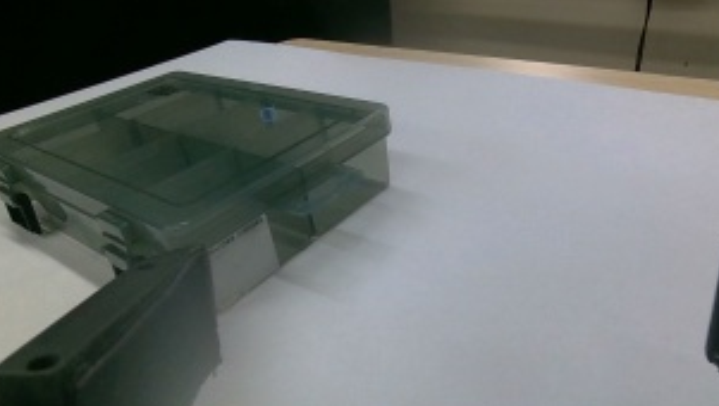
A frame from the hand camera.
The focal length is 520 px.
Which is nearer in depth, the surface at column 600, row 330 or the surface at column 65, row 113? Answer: the surface at column 600, row 330
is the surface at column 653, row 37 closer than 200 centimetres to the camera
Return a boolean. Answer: true
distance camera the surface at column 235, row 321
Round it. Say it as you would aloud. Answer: twenty-two centimetres
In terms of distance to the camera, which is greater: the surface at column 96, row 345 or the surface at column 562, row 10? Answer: the surface at column 562, row 10
